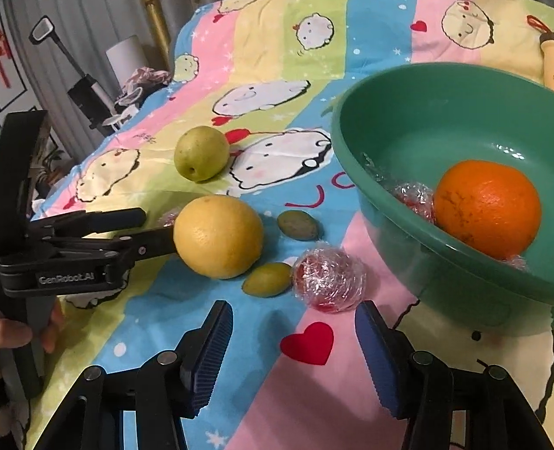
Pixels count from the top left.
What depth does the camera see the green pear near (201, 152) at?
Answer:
approximately 23.9 cm
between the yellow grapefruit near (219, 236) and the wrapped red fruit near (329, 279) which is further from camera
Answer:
the yellow grapefruit
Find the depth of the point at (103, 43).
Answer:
approximately 97.9 cm
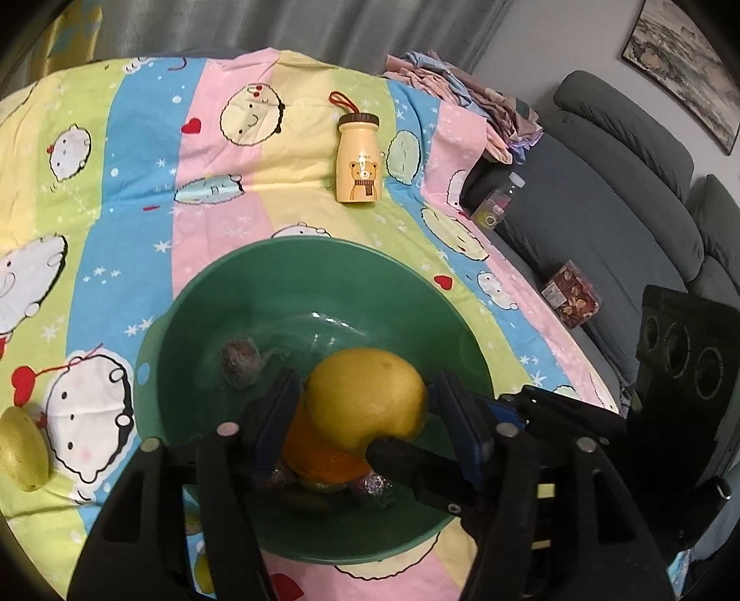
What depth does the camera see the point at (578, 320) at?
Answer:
approximately 49.1 cm
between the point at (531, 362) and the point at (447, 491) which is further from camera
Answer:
the point at (531, 362)
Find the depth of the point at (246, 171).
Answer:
approximately 34.6 cm
